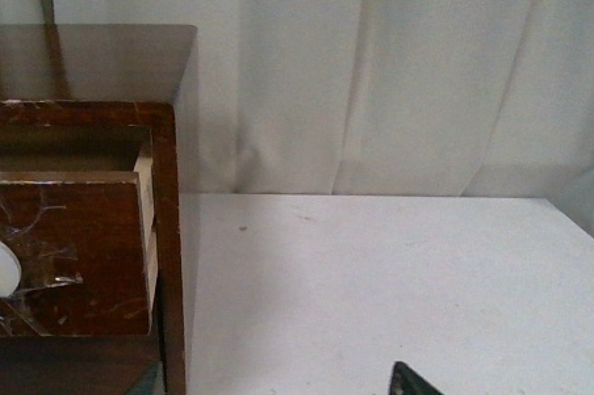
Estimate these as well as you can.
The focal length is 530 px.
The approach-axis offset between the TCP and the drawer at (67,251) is 11.6 cm.
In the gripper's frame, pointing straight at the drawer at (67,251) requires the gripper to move down.
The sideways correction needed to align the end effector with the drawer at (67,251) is 7.4 cm to the left.
